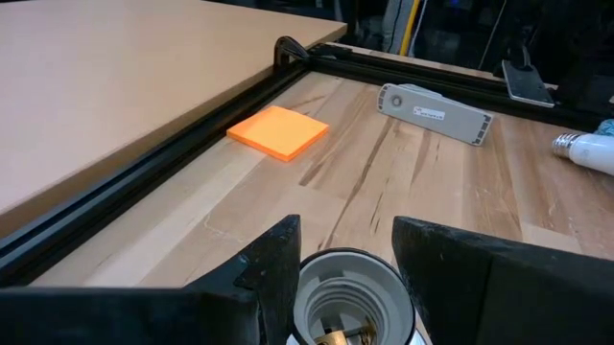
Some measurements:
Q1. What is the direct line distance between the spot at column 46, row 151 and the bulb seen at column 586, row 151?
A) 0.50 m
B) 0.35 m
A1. A)

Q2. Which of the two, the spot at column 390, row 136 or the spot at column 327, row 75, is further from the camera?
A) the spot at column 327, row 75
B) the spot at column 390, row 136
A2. A)

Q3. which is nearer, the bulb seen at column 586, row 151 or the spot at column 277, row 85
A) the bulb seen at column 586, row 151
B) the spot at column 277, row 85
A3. A)

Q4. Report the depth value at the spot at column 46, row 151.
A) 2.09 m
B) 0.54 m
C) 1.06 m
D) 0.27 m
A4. D)

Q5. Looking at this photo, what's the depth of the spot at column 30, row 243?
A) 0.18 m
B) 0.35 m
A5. A)

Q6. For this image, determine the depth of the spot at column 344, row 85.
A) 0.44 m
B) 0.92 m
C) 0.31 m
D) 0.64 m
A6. A)

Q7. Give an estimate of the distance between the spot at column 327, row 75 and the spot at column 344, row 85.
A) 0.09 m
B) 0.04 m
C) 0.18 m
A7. B)

